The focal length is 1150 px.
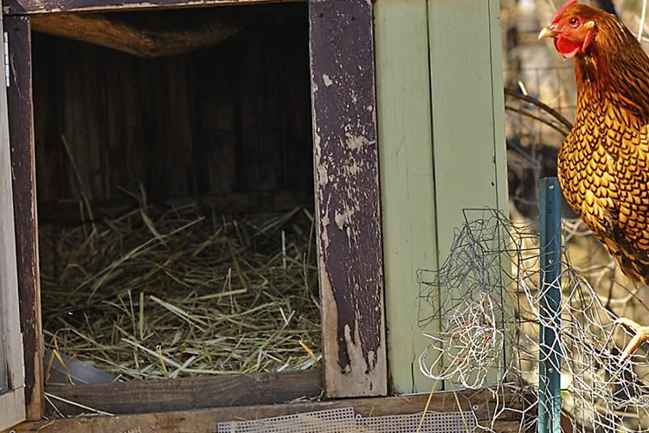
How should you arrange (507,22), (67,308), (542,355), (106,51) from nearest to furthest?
1. (542,355)
2. (67,308)
3. (106,51)
4. (507,22)

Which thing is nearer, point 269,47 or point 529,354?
point 529,354

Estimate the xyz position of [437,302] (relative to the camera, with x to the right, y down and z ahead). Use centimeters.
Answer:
(36, 27, 368)

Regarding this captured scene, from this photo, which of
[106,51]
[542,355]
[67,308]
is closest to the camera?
[542,355]

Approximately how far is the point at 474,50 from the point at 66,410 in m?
1.76

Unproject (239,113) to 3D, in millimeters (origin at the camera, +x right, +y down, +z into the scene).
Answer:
(-434, -526, 5854)

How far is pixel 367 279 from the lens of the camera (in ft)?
12.0

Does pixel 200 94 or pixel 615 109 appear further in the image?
pixel 200 94

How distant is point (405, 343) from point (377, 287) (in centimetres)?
21

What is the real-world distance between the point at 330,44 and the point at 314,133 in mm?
286

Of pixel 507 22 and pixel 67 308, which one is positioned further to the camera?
pixel 507 22

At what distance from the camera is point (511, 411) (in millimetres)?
3742

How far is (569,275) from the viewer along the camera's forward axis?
3.57 meters

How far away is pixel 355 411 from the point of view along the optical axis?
3679 millimetres

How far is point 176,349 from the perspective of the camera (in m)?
4.25

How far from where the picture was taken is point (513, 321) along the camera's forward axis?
3610 mm

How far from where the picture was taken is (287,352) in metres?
4.14

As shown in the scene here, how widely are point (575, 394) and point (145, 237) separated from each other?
2.62 m

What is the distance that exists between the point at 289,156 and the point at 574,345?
264 cm

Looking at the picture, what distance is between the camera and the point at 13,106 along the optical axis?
3.56 metres

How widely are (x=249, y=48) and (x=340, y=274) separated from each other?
2380 mm

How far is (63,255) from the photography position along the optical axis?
5.34m

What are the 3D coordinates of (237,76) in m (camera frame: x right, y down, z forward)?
(-0.44, -0.71, 5.83)
